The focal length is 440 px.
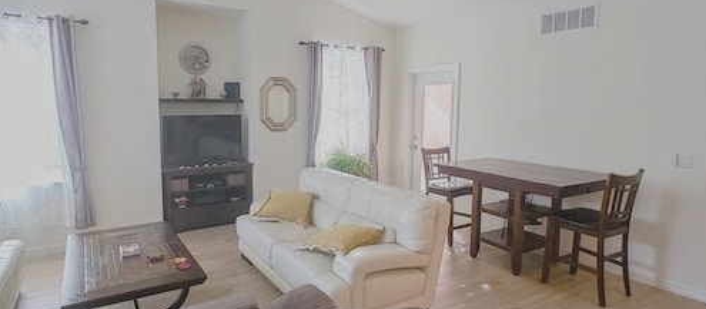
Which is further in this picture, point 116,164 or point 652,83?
point 116,164

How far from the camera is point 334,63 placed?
5.66m

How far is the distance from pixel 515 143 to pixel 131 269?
12.4 feet

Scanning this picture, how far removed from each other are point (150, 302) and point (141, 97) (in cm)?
224

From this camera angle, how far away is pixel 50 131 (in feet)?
12.6

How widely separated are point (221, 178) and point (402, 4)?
9.82ft

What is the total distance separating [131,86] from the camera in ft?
14.0

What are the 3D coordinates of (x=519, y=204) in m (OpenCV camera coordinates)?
(1.36, 0.41, 3.71)

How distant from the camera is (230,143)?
202 inches

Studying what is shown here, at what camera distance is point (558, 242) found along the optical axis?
159 inches

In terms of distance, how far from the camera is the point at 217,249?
13.8 feet

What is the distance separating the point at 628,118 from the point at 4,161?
535 cm

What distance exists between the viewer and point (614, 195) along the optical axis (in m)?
3.33

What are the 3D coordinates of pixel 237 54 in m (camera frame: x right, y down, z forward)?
(-1.47, -1.27, 5.41)

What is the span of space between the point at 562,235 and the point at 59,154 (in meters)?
4.79

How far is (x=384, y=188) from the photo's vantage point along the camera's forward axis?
3216mm

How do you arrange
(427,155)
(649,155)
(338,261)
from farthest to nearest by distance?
1. (427,155)
2. (649,155)
3. (338,261)

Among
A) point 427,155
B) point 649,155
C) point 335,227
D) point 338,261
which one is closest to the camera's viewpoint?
point 338,261

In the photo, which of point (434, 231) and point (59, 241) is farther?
point (59, 241)

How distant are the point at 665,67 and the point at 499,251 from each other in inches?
80.8

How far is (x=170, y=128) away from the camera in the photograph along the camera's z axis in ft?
15.4

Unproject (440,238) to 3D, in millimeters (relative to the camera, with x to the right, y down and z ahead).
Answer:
(554, 544, 2882)

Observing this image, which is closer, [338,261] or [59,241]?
[338,261]
